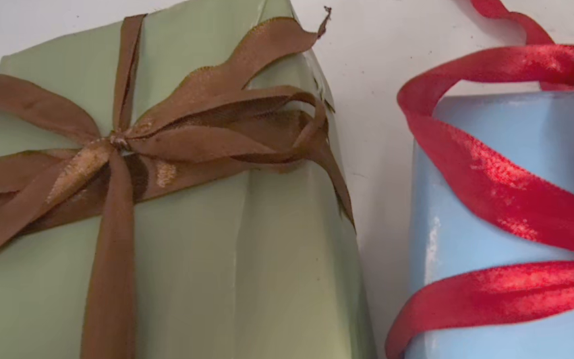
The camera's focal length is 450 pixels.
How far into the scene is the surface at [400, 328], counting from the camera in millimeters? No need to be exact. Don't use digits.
One hundred eleven millimetres

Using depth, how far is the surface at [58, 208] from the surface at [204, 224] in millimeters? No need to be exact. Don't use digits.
Fifty-three millimetres

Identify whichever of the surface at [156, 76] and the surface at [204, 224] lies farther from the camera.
The surface at [156, 76]

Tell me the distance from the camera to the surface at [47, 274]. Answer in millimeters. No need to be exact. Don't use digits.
One hundred sixty-six millimetres

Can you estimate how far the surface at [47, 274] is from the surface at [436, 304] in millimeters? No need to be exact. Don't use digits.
One hundred twenty-eight millimetres

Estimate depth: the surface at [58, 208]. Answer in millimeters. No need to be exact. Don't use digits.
One hundred seventy-five millimetres

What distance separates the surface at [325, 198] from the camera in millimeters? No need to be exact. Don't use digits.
One hundred fifty-four millimetres

